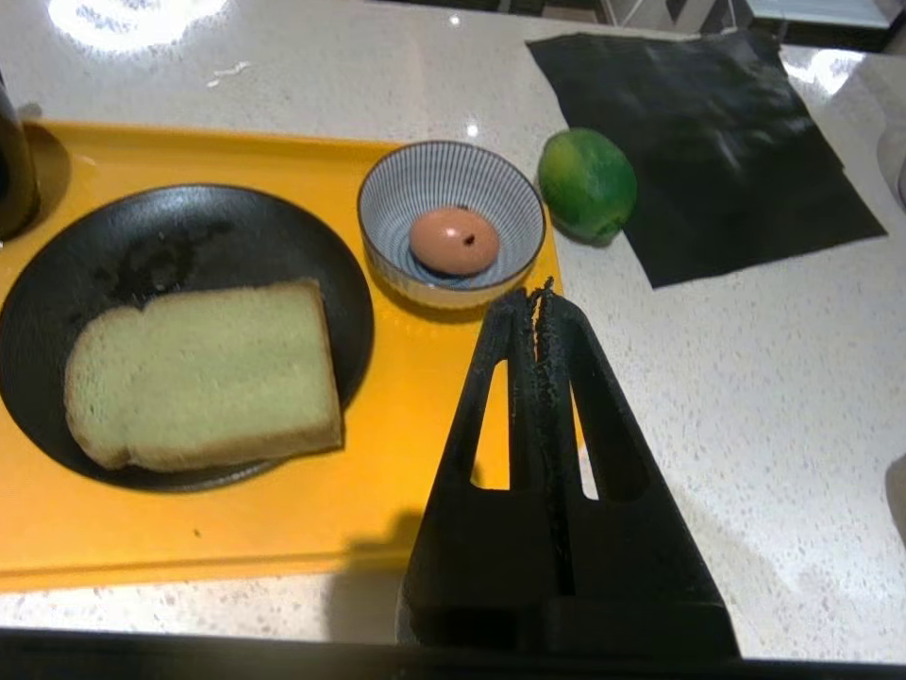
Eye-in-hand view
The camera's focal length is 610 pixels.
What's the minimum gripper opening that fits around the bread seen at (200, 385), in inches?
5.3 inches
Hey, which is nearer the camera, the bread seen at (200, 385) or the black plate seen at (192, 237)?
the bread
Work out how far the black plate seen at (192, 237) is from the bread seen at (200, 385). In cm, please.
11.9 centimeters
